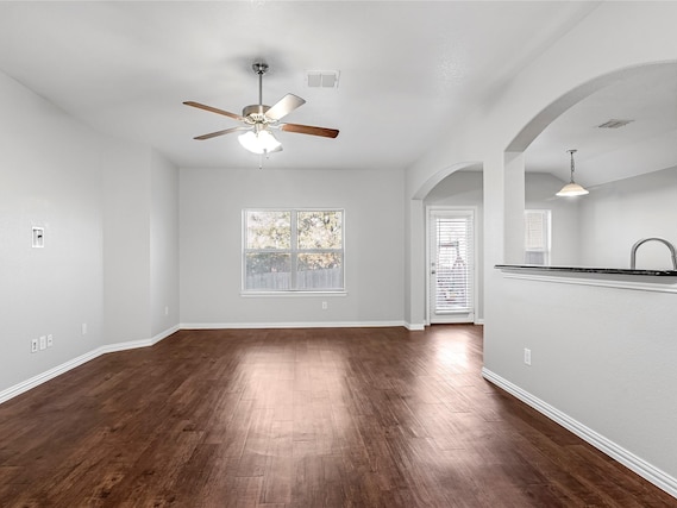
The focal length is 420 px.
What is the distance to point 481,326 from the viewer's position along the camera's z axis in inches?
288

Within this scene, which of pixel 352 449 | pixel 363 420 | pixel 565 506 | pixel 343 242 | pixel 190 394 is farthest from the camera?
pixel 343 242

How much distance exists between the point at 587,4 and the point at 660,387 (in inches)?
87.7

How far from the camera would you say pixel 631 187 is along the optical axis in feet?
22.2

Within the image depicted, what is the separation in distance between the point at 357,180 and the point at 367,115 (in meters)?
2.76

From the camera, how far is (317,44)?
9.79 ft

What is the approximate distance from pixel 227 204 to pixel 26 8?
458 cm

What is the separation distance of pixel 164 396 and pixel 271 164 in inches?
167

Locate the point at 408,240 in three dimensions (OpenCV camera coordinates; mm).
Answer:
(1165, -220, 7016)

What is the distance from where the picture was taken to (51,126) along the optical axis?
4077mm

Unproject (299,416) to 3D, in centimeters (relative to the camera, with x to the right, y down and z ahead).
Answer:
(-29, 120, 308)

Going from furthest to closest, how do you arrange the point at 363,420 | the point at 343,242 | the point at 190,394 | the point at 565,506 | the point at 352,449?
the point at 343,242 > the point at 190,394 > the point at 363,420 > the point at 352,449 > the point at 565,506

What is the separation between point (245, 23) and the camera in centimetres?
269

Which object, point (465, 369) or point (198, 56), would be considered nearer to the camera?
point (198, 56)

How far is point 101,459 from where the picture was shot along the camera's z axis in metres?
2.38

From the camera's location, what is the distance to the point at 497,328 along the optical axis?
3916 mm

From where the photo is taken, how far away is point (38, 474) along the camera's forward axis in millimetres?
2215

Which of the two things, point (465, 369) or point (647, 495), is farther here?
point (465, 369)

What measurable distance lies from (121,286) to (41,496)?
11.9 ft

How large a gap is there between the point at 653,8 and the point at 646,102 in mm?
2752

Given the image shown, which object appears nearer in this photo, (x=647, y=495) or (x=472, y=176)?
(x=647, y=495)

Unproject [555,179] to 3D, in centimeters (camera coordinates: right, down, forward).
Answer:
(394, -137, 778)

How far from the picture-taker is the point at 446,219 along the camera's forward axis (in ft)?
24.9
